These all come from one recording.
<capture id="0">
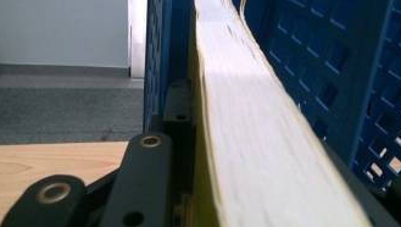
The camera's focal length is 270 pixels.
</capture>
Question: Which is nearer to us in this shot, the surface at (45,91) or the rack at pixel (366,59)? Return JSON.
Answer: {"value": "rack at pixel (366,59)"}

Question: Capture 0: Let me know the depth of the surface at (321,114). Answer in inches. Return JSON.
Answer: {"value_in": 5.3}

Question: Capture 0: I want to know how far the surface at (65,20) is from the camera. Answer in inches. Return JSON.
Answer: {"value_in": 54.3}

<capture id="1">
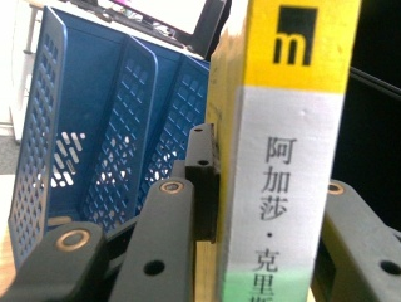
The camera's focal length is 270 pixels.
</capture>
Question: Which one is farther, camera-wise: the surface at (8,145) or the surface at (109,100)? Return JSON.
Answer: {"value": "surface at (8,145)"}

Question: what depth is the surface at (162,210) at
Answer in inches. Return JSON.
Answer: {"value_in": 2.7}

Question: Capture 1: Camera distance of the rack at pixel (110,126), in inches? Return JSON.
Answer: {"value_in": 13.5}

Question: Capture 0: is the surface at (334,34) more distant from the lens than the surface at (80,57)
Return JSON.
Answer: {"value": false}

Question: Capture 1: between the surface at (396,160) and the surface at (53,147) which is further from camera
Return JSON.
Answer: {"value": "surface at (396,160)"}

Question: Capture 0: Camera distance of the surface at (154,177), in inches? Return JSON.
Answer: {"value_in": 2.6}

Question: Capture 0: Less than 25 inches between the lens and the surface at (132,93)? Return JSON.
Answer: {"value": false}

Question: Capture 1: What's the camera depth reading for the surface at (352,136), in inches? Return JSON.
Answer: {"value_in": 46.0}

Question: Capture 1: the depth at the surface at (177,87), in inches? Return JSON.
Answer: {"value_in": 14.9}

